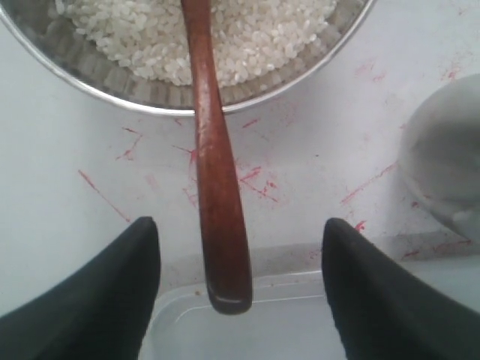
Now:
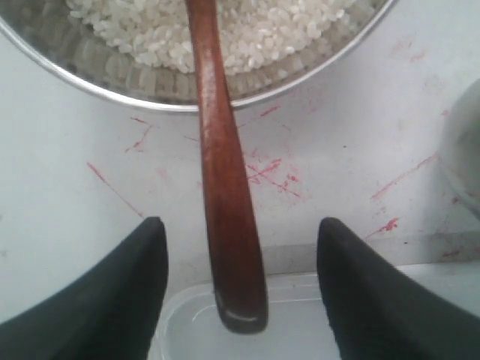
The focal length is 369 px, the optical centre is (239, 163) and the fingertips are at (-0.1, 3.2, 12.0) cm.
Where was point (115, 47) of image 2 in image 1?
[115, 61]
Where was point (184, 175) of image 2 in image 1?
[171, 182]
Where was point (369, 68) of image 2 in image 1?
[337, 87]
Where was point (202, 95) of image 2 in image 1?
[198, 101]
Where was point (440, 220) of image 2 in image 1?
[401, 223]
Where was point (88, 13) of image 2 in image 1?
[92, 31]
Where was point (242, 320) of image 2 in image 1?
[229, 302]
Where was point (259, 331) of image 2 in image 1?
[243, 311]
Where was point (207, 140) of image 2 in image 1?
[202, 139]
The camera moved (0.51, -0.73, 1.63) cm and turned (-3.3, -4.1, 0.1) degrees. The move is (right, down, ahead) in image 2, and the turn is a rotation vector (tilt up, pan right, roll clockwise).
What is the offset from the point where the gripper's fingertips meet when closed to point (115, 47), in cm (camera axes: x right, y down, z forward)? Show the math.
In image 1: (115, 61)
Lens distortion: small
With the camera's turn undone = (115, 61) rotated by (3.3, 4.1, -0.1) degrees = (142, 40)
Parallax in x = 142 − 115 = 27 px
Pixels from centre = 142 − 239 = -97 px
Depth = (focal length × move right − pixels from centre × move ahead) ÷ parallax = (369 × 0.51 − (-97) × 1.63) ÷ 27 = (188.19 − (-158.11)) ÷ 27 = 346.3 ÷ 27 = 12.8 cm
Right of the camera = (x − centre x) × depth ÷ focal length = (115 − 239) × 12.8 ÷ 369 = -4.3 cm
Down from the camera = (y − centre y) × depth ÷ focal length = (47 − 163) × 12.8 ÷ 369 = -4.0 cm
Offset = (right, down, depth) − fingertips = (-4.3, -4.0, 12.8) − (-0.1, 3.2, 12.0) = (-4.2, -7.2, 0.8) cm
Between the fingers? no
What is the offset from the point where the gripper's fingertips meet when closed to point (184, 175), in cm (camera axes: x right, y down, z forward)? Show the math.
In image 1: (171, 182)
Lens distortion: small
With the camera's turn undone = (171, 182) rotated by (3.3, 4.1, -0.1) degrees = (198, 161)
Parallax in x = 198 − 184 = 14 px
Pixels from centre = 198 − 239 = -41 px
Depth = (focal length × move right − pixels from centre × move ahead) ÷ parallax = (369 × 0.51 − (-41) × 1.63) ÷ 14 = (188.19 − (-66.83)) ÷ 14 = 255.02 ÷ 14 = 18.2 cm
Right of the camera = (x − centre x) × depth ÷ focal length = (184 − 239) × 18.2 ÷ 369 = -2.7 cm
Down from the camera = (y − centre y) × depth ÷ focal length = (175 − 163) × 18.2 ÷ 369 = 0.6 cm
Offset = (right, down, depth) − fingertips = (-2.7, 0.6, 18.2) − (-0.1, 3.2, 12.0) = (-2.6, -2.6, 6.2) cm
Between the fingers? no
